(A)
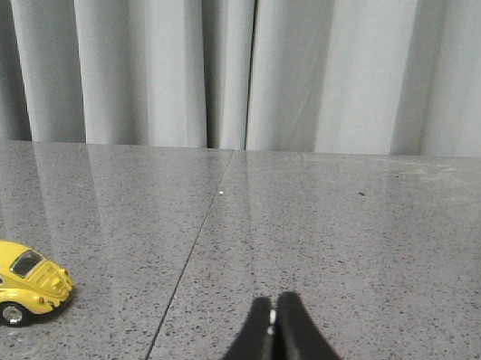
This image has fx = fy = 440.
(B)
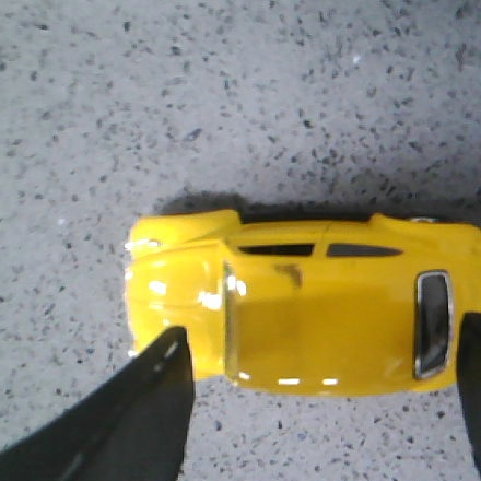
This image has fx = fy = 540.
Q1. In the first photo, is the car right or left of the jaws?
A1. left

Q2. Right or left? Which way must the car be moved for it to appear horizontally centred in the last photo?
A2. left

